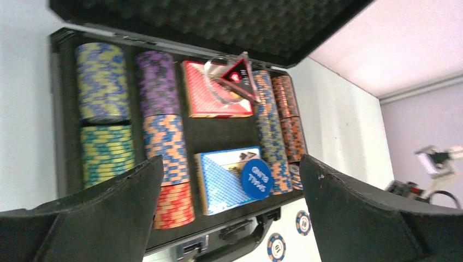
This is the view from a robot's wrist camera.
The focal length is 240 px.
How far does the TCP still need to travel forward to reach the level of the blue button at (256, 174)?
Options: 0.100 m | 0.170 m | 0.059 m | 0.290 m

0.059 m

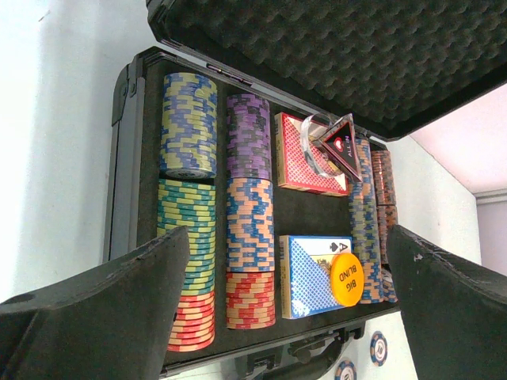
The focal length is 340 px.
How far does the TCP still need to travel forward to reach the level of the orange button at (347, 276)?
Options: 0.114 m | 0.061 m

0.061 m

